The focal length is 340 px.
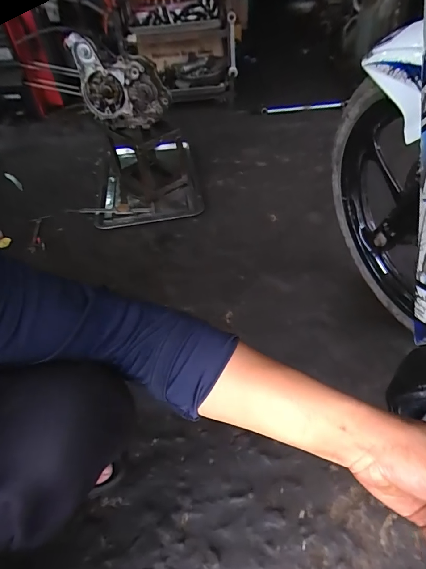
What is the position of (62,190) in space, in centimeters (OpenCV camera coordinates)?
(-52.6, -32.6, 119.8)

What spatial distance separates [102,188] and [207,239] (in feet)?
1.434

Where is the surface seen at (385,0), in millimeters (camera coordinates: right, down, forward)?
(1035, -1699, 2058)

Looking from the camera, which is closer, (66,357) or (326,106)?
(66,357)

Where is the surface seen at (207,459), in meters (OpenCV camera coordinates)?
(-0.009, 0.304, 0.599)

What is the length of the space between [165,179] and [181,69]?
769 mm

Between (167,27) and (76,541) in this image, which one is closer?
(76,541)

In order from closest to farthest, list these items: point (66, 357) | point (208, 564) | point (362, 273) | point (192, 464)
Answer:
point (66, 357) → point (208, 564) → point (192, 464) → point (362, 273)

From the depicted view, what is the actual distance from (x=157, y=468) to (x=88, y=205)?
80.0 cm

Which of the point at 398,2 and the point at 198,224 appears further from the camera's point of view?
the point at 398,2

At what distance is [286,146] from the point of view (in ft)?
4.302

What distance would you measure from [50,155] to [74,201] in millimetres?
405

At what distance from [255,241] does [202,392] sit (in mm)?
751

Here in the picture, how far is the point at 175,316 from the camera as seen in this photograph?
1.148 feet

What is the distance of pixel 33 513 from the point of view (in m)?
0.268

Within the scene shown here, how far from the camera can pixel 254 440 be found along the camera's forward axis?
60.6 cm

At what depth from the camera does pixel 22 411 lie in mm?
267

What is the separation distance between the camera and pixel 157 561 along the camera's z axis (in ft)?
1.675

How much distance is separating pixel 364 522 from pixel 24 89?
6.675 feet

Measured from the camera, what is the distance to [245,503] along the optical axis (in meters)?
0.553

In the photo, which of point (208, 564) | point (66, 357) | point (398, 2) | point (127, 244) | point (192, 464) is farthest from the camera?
point (398, 2)

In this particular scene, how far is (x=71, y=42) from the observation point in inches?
34.87

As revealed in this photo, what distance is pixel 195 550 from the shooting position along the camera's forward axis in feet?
1.734
